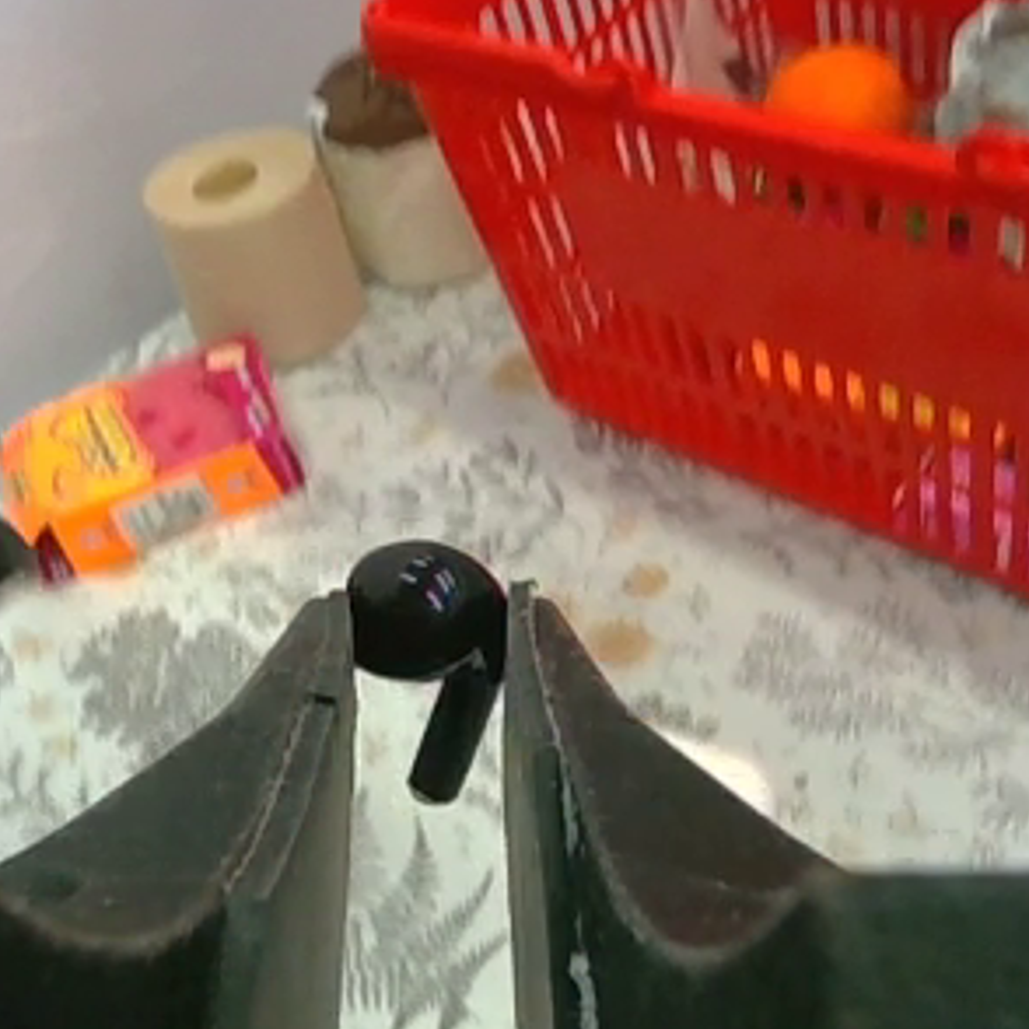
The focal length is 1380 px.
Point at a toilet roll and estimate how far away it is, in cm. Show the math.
Location: (239, 208)
Endpoints: (215, 137), (297, 360)
Apparent size = sqrt((297 - 215)^2 + (360 - 137)^2) = 238 px
True size ≈ 14.1 cm
Depth = focal length * true size / apparent size = 1380 * 14.1 / 238 = 81.8 cm
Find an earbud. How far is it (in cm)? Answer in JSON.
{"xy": [425, 596], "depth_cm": 14.4}
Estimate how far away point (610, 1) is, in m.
0.69
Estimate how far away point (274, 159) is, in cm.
79.7
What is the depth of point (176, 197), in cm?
79.1
